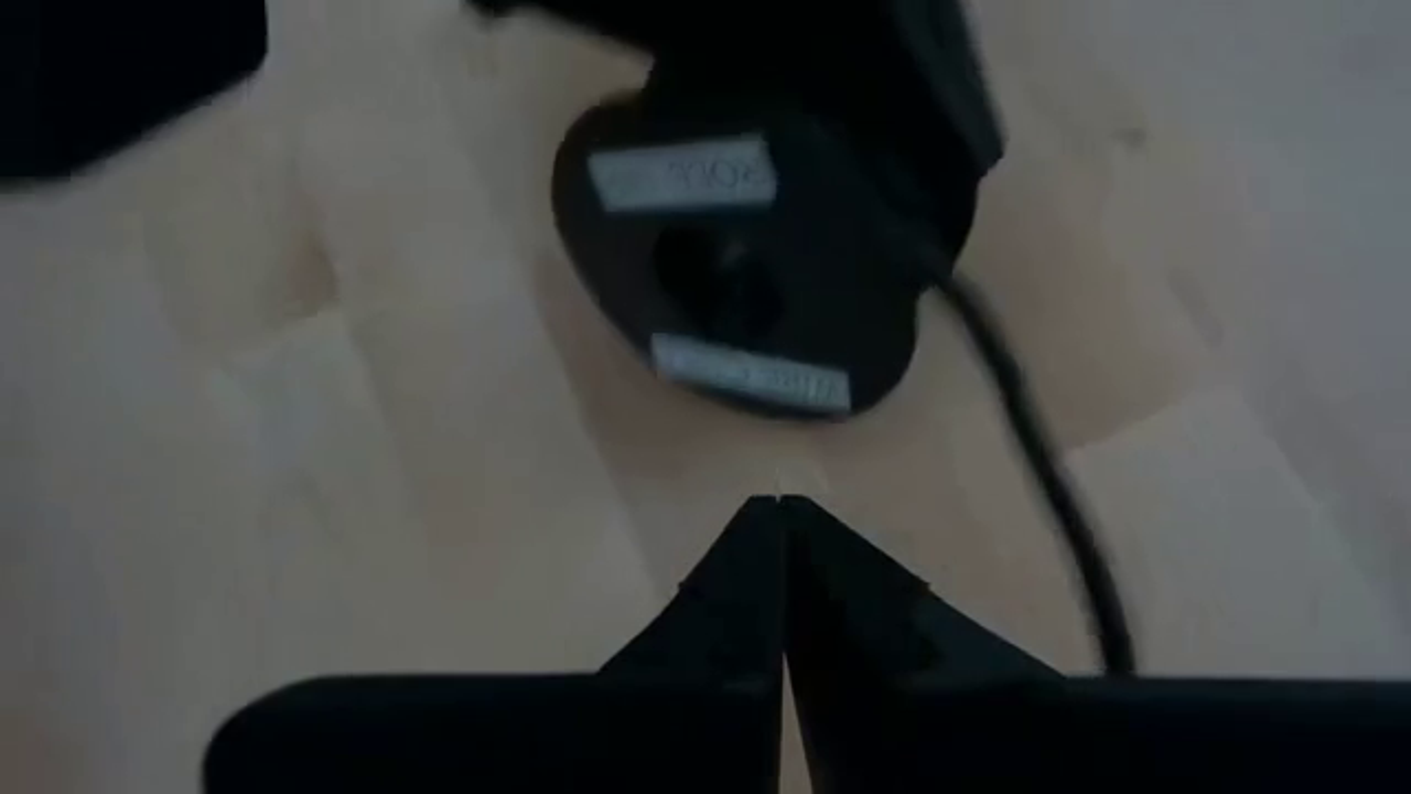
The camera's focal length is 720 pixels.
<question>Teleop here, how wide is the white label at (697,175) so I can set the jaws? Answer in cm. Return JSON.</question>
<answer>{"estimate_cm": 1.0}</answer>
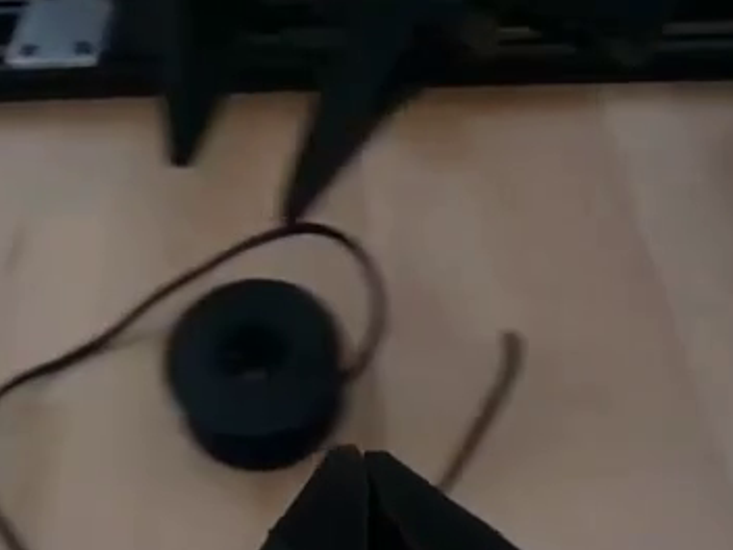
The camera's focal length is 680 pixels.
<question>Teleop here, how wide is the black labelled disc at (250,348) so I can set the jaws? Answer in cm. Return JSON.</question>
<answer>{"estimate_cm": 6.3}</answer>
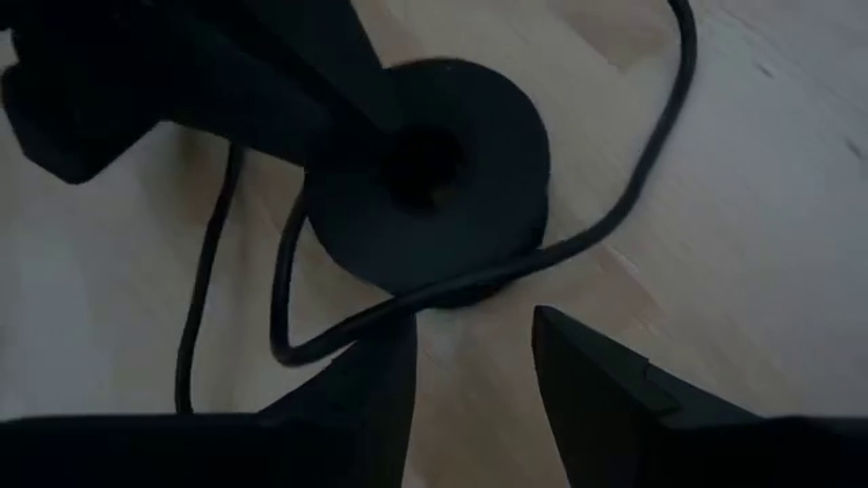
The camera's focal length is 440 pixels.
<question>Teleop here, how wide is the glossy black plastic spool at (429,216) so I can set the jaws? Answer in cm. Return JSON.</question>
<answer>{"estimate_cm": 7.0}</answer>
